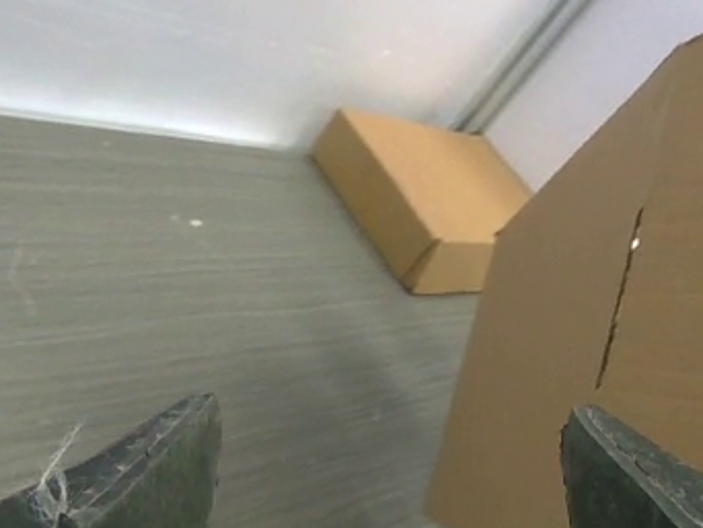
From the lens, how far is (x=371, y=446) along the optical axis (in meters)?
0.580

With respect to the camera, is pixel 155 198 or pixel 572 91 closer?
pixel 155 198

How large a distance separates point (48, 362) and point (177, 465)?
38.5cm

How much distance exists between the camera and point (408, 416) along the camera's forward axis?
629 mm

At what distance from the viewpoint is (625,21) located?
88.5cm

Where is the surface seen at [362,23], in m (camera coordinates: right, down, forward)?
(0.012, -0.231, 0.793)

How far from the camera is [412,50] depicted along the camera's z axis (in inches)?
34.07

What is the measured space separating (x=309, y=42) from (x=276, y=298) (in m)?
0.271

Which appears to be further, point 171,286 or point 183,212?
point 183,212

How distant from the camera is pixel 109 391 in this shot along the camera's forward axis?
486 millimetres

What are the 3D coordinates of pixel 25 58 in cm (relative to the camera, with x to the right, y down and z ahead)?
(-24.3, -15.3, 62.6)

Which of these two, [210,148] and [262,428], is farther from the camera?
[210,148]

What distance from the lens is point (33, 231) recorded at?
54.7cm

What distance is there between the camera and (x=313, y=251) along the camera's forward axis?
0.723 metres

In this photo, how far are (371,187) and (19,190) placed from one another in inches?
13.05

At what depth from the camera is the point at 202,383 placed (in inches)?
20.94

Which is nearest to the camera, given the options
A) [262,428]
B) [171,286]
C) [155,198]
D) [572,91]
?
[262,428]

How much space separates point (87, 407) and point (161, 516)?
379mm

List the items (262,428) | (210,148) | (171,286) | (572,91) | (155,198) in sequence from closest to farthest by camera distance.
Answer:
(262,428) < (171,286) < (155,198) < (210,148) < (572,91)

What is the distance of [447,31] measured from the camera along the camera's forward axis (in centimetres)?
87.4

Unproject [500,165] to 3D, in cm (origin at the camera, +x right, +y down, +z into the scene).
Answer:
(17.8, -11.7, 96.4)

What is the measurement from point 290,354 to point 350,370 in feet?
0.176

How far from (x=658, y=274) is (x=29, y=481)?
0.326m
